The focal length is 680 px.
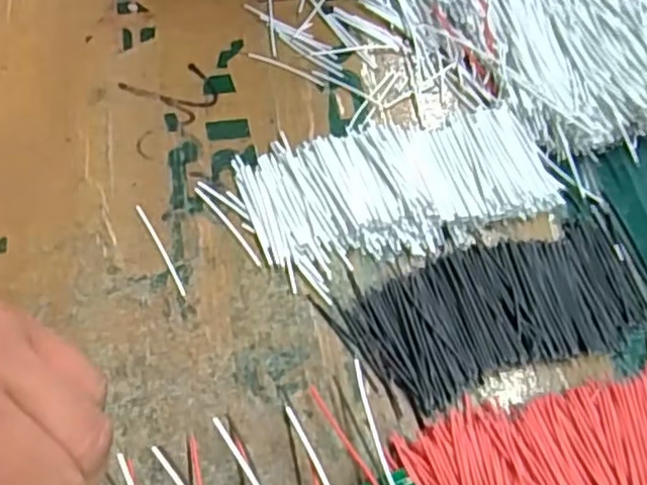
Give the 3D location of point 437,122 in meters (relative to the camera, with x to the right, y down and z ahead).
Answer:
(0.050, -0.053, 0.299)

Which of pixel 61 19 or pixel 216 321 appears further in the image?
pixel 61 19

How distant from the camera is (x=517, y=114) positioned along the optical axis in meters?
0.294

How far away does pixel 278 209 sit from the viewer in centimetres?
27.9

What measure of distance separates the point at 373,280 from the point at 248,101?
0.335ft

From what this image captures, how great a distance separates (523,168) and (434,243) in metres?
0.051

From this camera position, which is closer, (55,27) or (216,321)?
(216,321)

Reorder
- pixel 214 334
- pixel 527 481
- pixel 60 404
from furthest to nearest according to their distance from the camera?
pixel 214 334, pixel 527 481, pixel 60 404

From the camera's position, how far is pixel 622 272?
27.3cm

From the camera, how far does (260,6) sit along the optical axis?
0.332m

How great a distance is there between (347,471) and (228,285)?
0.273 feet

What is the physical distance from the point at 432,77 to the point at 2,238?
0.197 m

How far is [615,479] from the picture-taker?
0.751 ft

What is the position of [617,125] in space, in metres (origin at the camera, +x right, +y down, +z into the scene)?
(0.128, -0.051, 0.296)

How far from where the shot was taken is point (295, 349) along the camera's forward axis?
25.5 cm

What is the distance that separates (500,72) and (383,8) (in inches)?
2.61

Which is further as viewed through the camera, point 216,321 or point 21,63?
point 21,63

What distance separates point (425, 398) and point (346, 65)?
6.25 inches

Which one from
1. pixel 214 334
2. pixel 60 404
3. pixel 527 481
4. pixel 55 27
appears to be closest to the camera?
pixel 60 404

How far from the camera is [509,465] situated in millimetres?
230

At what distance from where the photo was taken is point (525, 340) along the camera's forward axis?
247 mm

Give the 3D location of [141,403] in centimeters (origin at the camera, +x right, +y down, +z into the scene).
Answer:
(-6.6, 5.8, 24.5)

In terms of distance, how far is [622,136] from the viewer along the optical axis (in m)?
0.296
